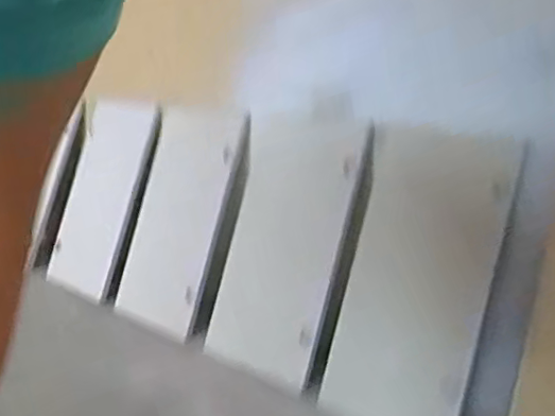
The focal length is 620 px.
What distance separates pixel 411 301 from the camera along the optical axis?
1414mm

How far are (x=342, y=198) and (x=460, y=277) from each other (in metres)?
0.281

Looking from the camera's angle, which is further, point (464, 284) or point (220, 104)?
point (220, 104)

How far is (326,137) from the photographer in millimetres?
1329

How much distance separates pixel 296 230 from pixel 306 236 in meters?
0.031

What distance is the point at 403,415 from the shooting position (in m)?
1.231

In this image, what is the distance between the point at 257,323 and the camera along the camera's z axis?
1.321 m

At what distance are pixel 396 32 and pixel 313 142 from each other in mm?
289

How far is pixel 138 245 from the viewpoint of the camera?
1531mm

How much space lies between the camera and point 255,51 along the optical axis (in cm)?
147.9

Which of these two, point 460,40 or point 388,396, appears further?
point 388,396

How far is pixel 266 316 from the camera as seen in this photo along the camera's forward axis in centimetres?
131.3

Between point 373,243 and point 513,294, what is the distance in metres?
0.606

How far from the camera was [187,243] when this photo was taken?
4.869 ft

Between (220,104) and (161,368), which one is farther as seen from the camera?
(220,104)

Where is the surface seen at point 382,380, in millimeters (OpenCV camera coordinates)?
(238, 391, 1397)

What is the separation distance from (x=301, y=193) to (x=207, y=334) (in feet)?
1.252

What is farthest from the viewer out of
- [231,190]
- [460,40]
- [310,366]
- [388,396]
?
[231,190]

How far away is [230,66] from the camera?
151.8 cm

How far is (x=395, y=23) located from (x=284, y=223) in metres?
0.475

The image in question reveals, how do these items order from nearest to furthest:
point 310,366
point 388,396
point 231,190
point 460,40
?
point 460,40, point 310,366, point 388,396, point 231,190

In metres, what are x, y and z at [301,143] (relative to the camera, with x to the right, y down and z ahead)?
(0.054, -0.143, 1.370)

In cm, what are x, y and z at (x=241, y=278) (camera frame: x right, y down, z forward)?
(-8.1, 15.9, 138.9)
